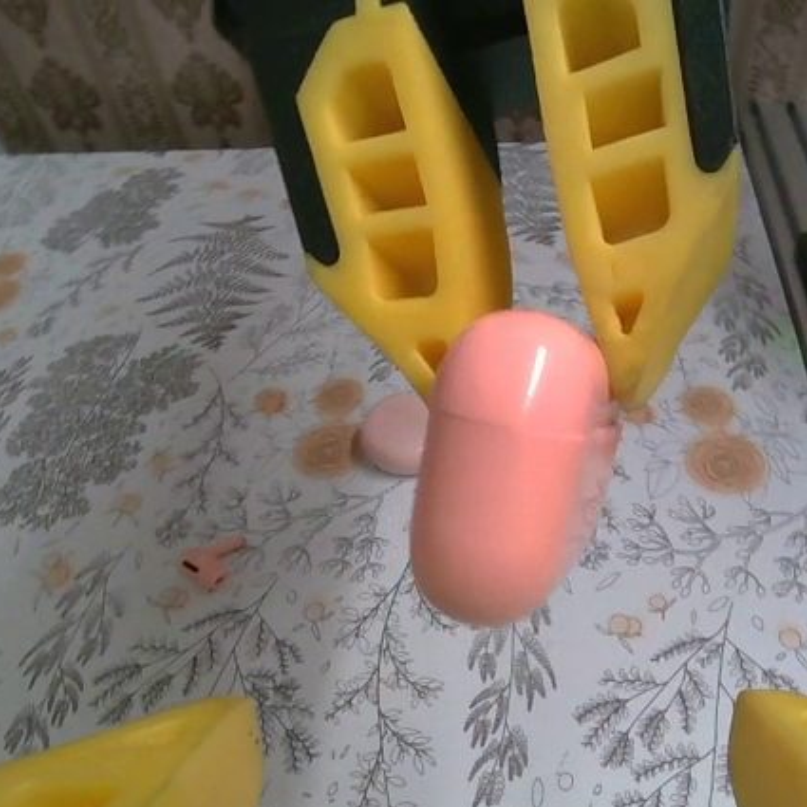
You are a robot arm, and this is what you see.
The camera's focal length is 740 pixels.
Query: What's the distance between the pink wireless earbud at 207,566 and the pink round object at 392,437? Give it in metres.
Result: 0.105 m
